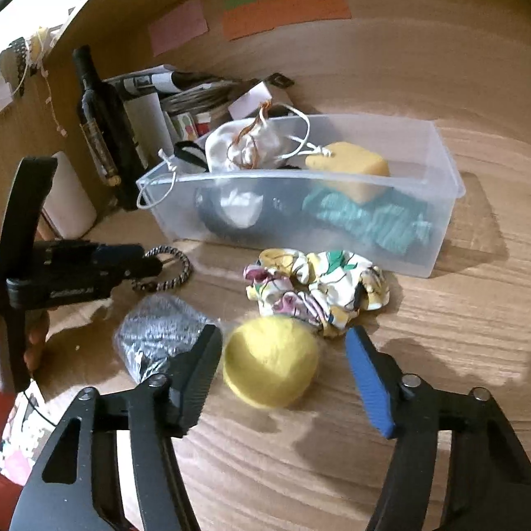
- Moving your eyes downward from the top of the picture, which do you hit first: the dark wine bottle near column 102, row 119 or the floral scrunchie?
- The dark wine bottle
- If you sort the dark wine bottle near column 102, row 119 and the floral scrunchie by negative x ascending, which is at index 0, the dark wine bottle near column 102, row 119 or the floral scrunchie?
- The floral scrunchie
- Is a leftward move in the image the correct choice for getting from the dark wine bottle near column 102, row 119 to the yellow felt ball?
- No
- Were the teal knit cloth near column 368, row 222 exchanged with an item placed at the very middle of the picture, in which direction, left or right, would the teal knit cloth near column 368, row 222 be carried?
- Left
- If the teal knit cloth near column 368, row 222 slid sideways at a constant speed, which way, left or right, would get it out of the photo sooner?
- Right
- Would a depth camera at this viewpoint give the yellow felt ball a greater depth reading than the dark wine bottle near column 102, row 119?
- No
